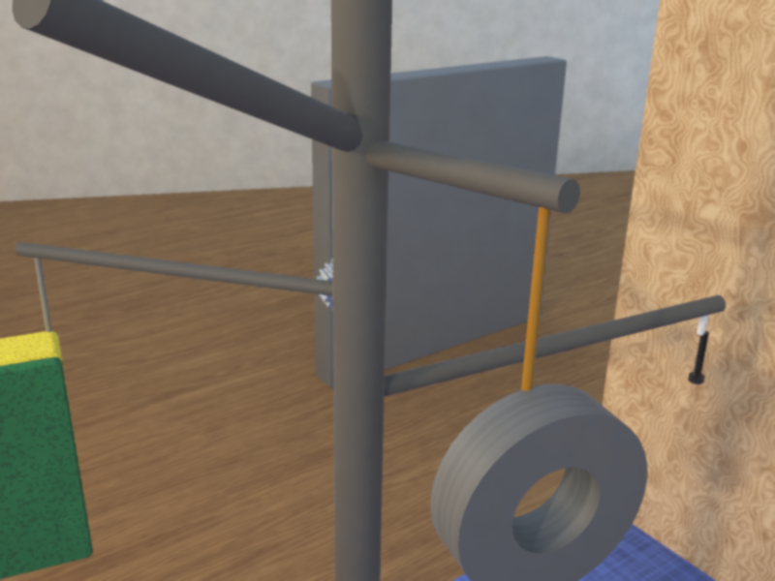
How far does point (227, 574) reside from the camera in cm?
151.3

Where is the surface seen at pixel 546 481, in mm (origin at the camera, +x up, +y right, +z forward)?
(-397, 331, 1778)

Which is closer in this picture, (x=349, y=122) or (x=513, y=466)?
(x=513, y=466)

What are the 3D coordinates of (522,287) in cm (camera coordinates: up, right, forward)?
(0.9, 37.8, 239.6)

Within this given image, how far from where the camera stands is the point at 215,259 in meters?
2.855

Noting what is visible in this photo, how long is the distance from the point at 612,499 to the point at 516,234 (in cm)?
206.2

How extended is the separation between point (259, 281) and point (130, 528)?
1.434 m

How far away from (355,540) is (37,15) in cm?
25.2

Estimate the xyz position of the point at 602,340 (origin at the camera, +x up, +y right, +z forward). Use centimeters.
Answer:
(-2.2, 9.5, 37.7)

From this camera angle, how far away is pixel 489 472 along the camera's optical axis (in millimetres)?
249

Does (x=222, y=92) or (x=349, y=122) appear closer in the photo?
(x=222, y=92)

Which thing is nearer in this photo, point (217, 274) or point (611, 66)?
point (217, 274)

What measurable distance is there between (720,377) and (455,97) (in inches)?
60.41

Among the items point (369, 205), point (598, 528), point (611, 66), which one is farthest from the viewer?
point (611, 66)

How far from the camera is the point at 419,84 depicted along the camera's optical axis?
193.9cm

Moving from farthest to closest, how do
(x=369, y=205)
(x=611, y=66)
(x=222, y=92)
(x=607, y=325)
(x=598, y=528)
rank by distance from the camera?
(x=611, y=66), (x=607, y=325), (x=369, y=205), (x=598, y=528), (x=222, y=92)

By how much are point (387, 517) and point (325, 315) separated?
55.3 centimetres

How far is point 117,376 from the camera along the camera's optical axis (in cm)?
213.8

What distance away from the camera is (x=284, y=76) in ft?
11.184

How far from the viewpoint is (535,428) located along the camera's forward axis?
0.250 metres

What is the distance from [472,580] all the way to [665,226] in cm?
37.8

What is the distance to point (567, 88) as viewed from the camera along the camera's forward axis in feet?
12.137

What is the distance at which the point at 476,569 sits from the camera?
0.862ft
